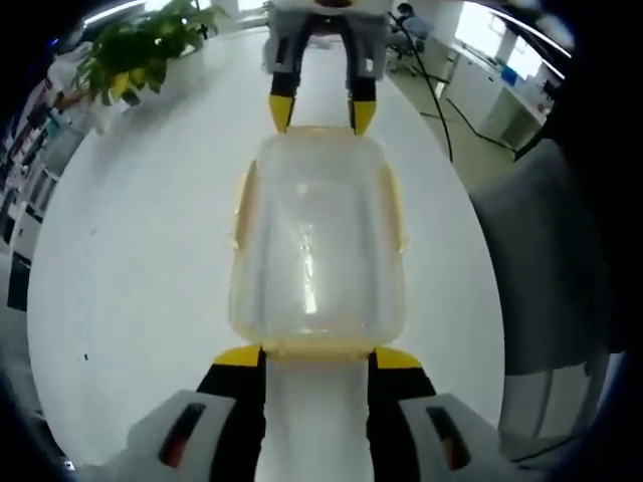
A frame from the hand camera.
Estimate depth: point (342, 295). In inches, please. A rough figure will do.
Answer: approximately 7 in
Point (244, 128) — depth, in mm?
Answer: approximately 277 mm
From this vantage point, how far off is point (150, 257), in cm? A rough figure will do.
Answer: approximately 20 cm
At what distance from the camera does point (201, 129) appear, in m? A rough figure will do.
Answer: approximately 0.28 m
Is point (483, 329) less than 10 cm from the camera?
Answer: no
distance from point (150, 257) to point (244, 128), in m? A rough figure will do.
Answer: approximately 0.23 m
